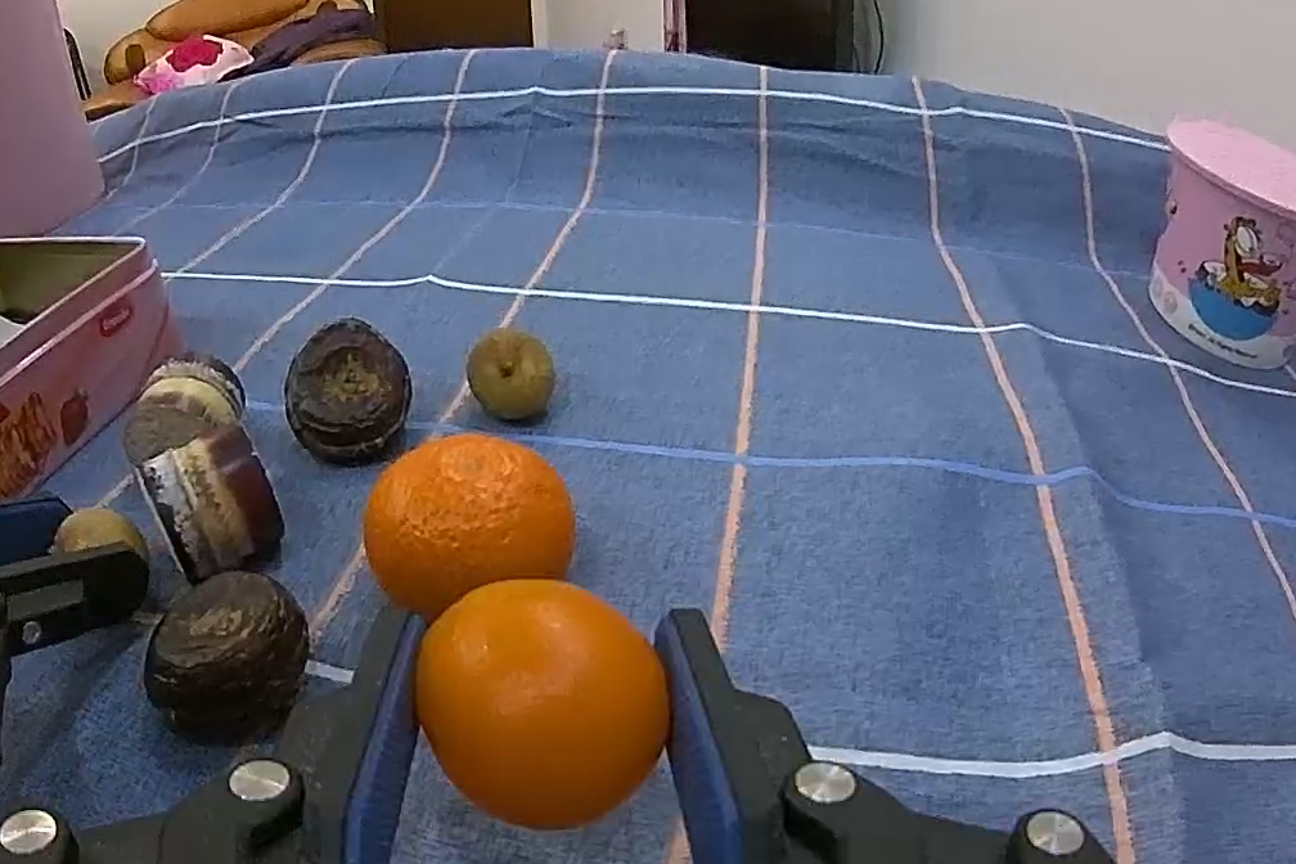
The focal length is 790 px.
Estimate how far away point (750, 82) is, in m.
0.389
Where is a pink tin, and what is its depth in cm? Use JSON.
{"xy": [43, 396], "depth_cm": 22.6}
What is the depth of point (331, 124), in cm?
45.8
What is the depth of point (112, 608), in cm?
15.9
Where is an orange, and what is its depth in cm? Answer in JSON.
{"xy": [541, 693], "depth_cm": 9.7}
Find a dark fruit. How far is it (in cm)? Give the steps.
Pixel: (349, 385)
Edge pixels: (301, 443), (395, 349)
Apparent size = sqrt((395 - 301)**2 + (443 - 349)**2) = 133 px
True size ~ 3.9 cm
Depth = focal length * true size / apparent size = 790 * 3.9 / 133 = 23.2 cm
